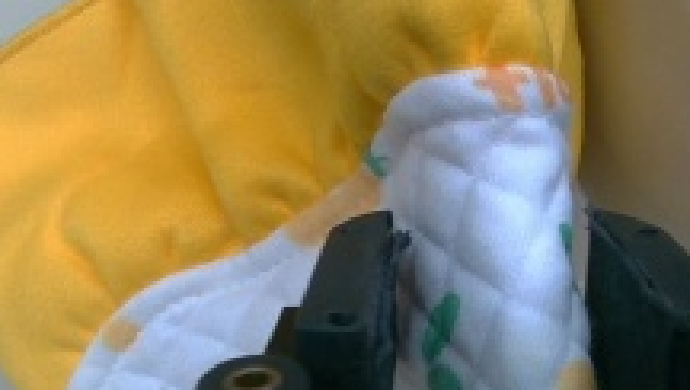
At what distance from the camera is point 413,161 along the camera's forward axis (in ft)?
0.316

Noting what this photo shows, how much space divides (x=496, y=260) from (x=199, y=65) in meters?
0.079

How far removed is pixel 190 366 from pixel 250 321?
0.016 metres

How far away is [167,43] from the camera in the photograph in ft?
0.471

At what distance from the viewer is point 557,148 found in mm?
87

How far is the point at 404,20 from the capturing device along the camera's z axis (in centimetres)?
9.1

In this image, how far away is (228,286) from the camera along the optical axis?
134mm

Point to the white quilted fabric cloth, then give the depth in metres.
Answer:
(493, 327), 0.084 metres

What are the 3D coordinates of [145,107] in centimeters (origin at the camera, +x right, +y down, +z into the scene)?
(-4.2, -1.8, 15.4)

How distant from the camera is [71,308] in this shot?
14.2cm

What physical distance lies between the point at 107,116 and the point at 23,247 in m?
0.032

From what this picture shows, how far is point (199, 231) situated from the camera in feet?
0.456

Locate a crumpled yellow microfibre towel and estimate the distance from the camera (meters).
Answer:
[269,39], 0.132 meters

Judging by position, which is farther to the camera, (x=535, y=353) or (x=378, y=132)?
(x=378, y=132)

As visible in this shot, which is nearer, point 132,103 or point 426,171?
point 426,171

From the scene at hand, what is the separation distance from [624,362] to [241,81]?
89mm

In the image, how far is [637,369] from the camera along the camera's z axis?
0.072 meters

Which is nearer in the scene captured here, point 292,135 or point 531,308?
point 531,308

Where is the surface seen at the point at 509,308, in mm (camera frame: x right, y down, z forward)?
(20, 14, 83)
